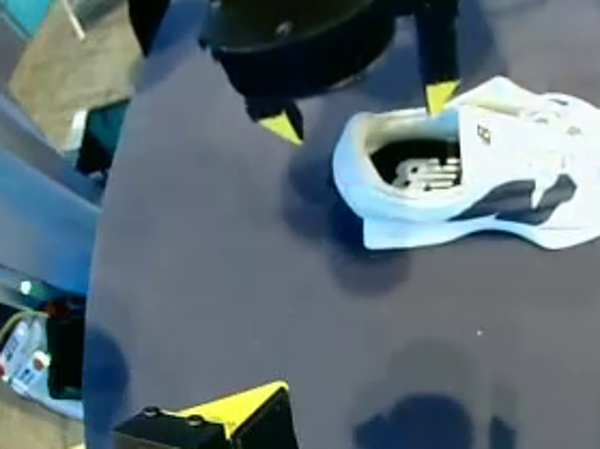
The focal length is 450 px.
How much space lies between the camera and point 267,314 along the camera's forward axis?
39.1 centimetres

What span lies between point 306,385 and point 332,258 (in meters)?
0.110

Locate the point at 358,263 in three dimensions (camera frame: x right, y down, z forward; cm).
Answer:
(4.9, 3.3, 38.2)

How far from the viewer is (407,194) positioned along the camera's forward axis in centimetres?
30.4

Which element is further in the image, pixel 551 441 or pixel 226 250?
pixel 226 250

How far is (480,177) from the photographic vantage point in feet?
0.923

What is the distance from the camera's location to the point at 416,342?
34.8 centimetres

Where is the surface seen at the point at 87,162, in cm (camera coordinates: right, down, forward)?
(-57.0, -15.4, 108.8)

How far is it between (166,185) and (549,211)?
36.9cm

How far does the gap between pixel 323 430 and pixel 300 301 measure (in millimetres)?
110

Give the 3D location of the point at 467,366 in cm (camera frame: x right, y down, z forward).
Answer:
(12.8, 11.4, 32.9)

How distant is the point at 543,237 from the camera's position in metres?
0.329

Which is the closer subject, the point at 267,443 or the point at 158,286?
the point at 267,443

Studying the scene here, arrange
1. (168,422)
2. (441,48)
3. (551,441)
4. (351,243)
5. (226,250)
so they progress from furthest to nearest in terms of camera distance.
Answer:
(226,250), (351,243), (551,441), (441,48), (168,422)

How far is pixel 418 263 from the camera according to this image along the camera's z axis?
367 mm

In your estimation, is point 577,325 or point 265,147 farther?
point 265,147

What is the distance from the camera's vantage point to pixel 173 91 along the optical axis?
508 mm

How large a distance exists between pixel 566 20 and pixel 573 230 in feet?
0.854

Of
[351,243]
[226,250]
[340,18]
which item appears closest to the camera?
[340,18]

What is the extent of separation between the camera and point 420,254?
0.369m

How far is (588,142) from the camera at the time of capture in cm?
27.9

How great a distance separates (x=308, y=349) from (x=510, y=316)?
0.170m

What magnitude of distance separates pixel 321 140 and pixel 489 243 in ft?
0.604
